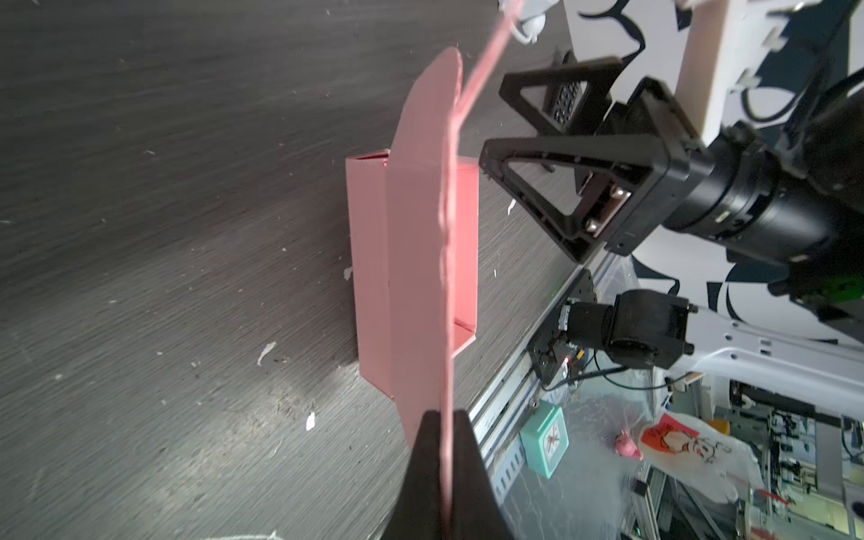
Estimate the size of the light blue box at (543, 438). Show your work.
Physical size: about 7.8 cm
Opposite edges: (528, 465), (561, 409)
Size in pixels = sqrt((561 - 528)^2 + (465 - 409)^2) = 65 px
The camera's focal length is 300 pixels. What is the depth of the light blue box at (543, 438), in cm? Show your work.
Distance from the camera = focal length * physical size / size in pixels = 300 * 7.8 / 65 = 36.0 cm
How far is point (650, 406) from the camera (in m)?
0.74
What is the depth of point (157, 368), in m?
0.17
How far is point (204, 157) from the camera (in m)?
0.18
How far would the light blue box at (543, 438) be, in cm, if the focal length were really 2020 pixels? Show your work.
Distance from the camera = focal length * physical size / size in pixels = 2020 * 7.8 / 65 = 242.4 cm
